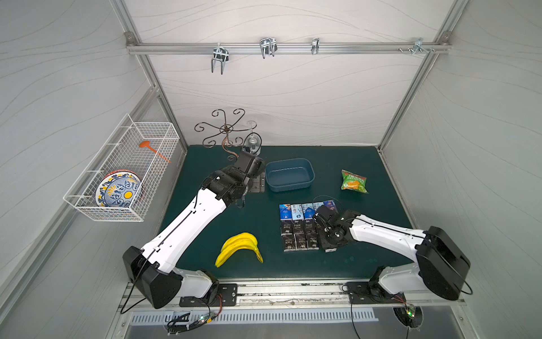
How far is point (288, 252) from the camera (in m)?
0.848
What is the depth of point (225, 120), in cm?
90.1
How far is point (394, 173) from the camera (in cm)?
116.6
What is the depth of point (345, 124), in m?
1.173
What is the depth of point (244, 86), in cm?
96.2
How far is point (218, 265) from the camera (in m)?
0.793
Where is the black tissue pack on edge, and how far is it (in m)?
(288, 241), 0.856 m
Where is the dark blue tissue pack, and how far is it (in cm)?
(285, 209), 94.4 cm
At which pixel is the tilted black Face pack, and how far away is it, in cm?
(301, 239), 86.3 cm
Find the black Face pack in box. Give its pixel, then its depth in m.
(311, 238), 0.865 m
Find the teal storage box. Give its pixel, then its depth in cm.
(285, 175), 110.5 cm
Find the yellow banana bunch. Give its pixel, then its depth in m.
(242, 241), 0.817 m
